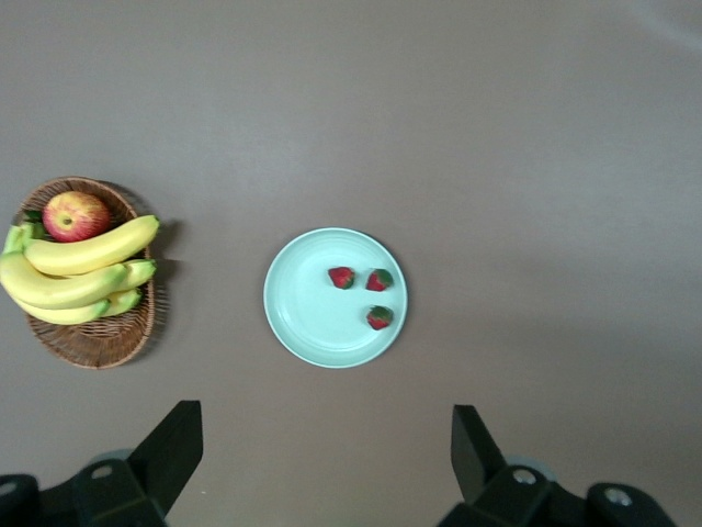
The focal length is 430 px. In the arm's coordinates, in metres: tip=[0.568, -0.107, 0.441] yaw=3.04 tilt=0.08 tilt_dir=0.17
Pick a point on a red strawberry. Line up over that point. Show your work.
Red strawberry: at (342, 277)
Where the gripper would land: (371, 279)
Offset right in the picture ~ -0.040 m
Offset up in the picture ~ 0.004 m
Picture right, in the arm's axes = (cos(yaw), sin(yaw)) = (cos(3.04), sin(3.04)) = (-0.995, 0.101)
Picture up, in the arm's axes = (-sin(yaw), cos(yaw)) = (-0.101, -0.995)
Move = offset right * picture right + offset up * picture up = -0.040 * (-0.995, 0.101) + 0.004 * (-0.101, -0.995) = (0.039, -0.008) m
Goal = tip + move = (0.568, -0.107) + (0.039, -0.008) = (0.607, -0.115) m
Length of the move = sqrt(0.039**2 + (-0.008)**2) = 0.040 m
Lined up to begin with (within 0.02 m)? 0.040 >= 0.02, so no
